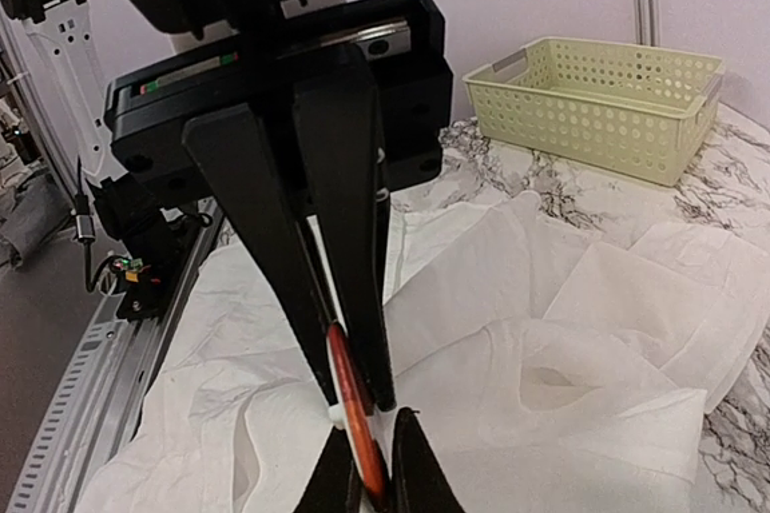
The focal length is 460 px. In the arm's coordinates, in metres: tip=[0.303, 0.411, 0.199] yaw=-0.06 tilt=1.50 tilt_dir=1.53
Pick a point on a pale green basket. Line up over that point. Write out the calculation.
Pale green basket: at (628, 110)
Spot straight below the gripper: below the image
Offset right in the image ≈ 0.231 m
Offset up in the image ≈ 0.317 m
Image right, in the arm's axes = (cos(yaw), sin(yaw)) = (cos(-0.06), sin(-0.06)) = (0.998, -0.060)
Image up, in the arm's axes = (-sin(yaw), cos(yaw)) = (0.060, 0.998)
Move = offset right * image right + offset up * image up = 0.231 * (0.998, -0.060) + 0.317 * (0.060, 0.998) = (0.250, 0.303) m
Target = tip + move = (0.303, 0.411) + (0.250, 0.303) = (0.553, 0.714) m
Distance to move = sqrt(0.250^2 + 0.303^2) = 0.393 m
Already lined up (within 0.02 m)? 0.393 >= 0.02, so no
